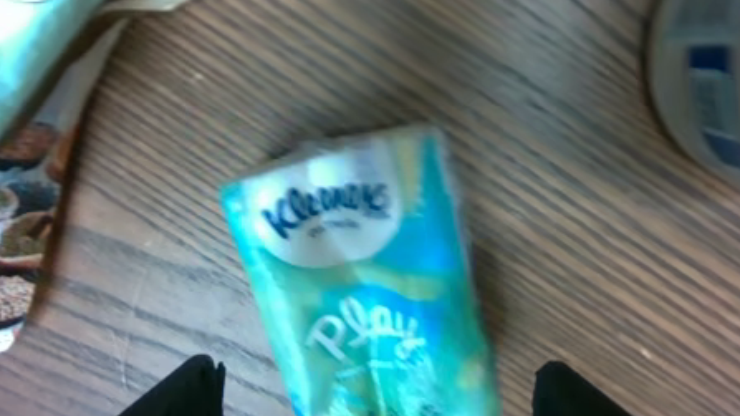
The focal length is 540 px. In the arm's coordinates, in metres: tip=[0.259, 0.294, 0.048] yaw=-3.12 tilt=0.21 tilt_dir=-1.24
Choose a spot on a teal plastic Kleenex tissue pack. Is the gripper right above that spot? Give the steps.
Teal plastic Kleenex tissue pack: at (343, 216)
Going straight down, the gripper lands at: (401, 311)
Error right in the picture ≈ -0.013 m
Error up in the picture ≈ 0.022 m
Picture right, in the arm's axes = (cos(yaw), sin(yaw)) = (cos(-3.12), sin(-3.12)) = (-1.000, -0.022)
Picture up, in the arm's axes = (-sin(yaw), cos(yaw)) = (0.022, -1.000)
Move = error right × picture right + error up × picture up = -0.013 × (-1.000, -0.022) + 0.022 × (0.022, -1.000) = (0.013, -0.022) m
New position = tip + move = (0.259, 0.294) + (0.013, -0.022) = (0.272, 0.272) m
Distance to move = √(0.013² + (-0.022)²) = 0.026 m
Lined up (within 0.02 m)? 0.026 ≥ 0.02, so no
